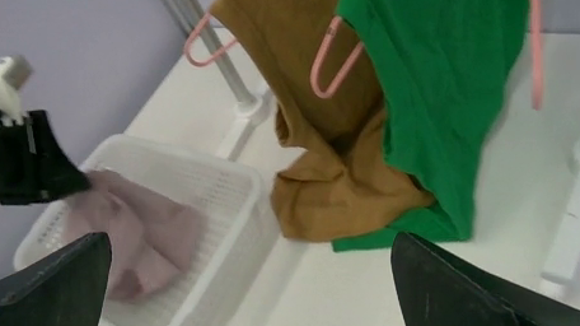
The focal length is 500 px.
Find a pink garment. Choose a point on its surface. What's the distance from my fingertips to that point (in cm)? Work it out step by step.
Where the fingertips would meet: at (249, 242), depth ≈ 14.9 cm
Pink garment: at (153, 232), depth ≈ 69.0 cm
Forward = object depth − fingertip depth = 69.0 − 14.9 = 54.1 cm
Right of the fingertips ≈ -14.0 cm
Down from the fingertips ≈ 5.7 cm
Distance = √(forward² + right² + down²) = √(54.1² + (-14.0)² + 5.7²) = 56.2 cm
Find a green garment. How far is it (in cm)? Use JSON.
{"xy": [433, 0], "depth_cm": 45.3}
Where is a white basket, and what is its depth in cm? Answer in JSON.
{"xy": [227, 190], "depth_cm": 71.4}
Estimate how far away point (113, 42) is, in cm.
100.7
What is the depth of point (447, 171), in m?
0.52
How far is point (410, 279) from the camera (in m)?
0.13
